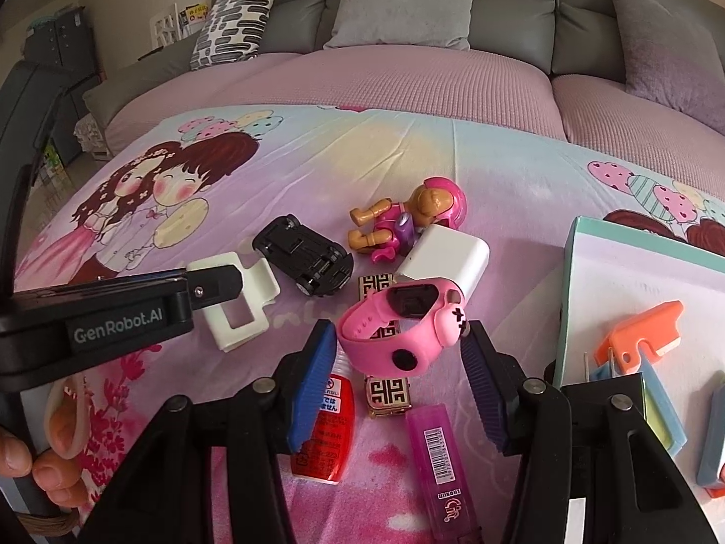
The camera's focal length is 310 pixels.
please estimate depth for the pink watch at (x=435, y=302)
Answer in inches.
Around 4.2 inches
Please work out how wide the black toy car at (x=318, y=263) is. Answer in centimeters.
Around 3.2 centimeters
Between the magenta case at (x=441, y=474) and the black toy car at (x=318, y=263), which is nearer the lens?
The magenta case
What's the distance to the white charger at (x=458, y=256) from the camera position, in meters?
Around 0.170 meters
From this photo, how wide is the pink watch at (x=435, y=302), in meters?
Around 0.046 meters
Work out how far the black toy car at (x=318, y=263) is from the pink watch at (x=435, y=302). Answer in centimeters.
Around 9.5 centimeters
